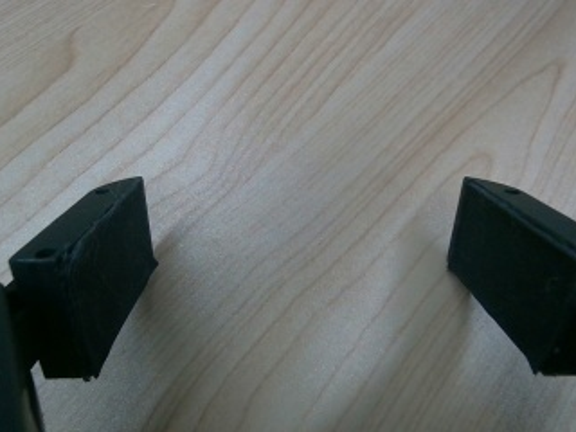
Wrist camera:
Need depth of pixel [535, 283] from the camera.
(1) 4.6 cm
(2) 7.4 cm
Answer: (2) 7.4 cm
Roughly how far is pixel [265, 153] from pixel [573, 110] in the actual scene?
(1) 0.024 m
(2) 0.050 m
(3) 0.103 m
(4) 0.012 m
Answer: (3) 0.103 m
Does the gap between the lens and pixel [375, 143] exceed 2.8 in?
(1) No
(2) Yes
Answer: (2) Yes
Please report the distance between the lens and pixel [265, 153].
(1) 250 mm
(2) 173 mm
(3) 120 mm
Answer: (3) 120 mm
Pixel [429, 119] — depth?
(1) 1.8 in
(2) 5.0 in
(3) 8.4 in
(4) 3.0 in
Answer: (2) 5.0 in
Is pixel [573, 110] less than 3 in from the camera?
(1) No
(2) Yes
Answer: (1) No
